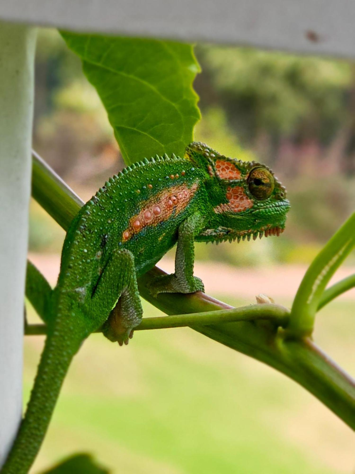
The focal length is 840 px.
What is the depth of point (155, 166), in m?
0.192
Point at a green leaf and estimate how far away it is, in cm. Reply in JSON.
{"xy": [142, 91], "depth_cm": 18.3}
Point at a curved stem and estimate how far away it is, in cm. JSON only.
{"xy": [200, 317], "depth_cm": 15.5}
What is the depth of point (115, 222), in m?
0.185
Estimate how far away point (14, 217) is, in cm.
14.1
